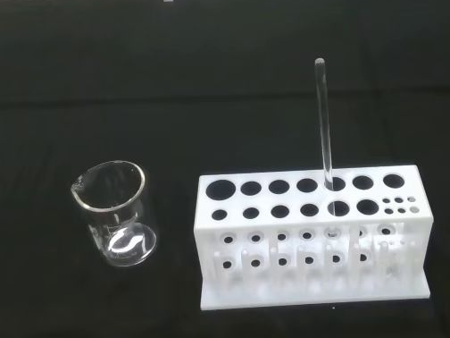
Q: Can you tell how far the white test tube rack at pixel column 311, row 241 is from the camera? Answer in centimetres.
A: That's 55.0 cm.
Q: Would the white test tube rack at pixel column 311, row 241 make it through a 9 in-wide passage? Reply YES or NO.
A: YES
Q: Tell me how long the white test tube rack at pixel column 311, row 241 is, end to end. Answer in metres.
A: 0.226 m end to end.
